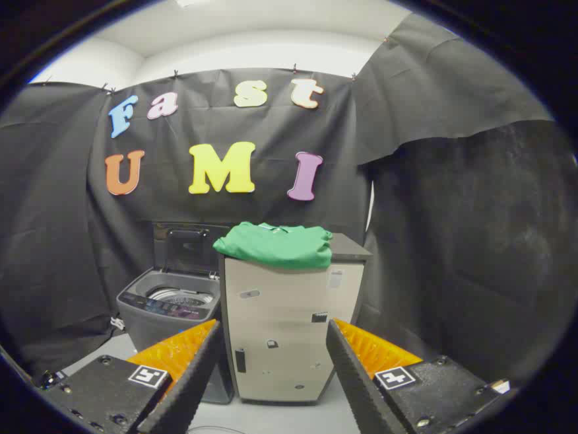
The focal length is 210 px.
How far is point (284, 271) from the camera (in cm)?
50.7
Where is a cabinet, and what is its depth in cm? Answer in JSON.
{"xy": [287, 329], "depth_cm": 55.4}
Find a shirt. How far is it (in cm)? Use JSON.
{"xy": [276, 244], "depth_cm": 53.6}
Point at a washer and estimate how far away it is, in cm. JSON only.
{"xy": [167, 310], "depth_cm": 55.0}
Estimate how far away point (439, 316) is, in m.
0.519
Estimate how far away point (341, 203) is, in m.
1.067
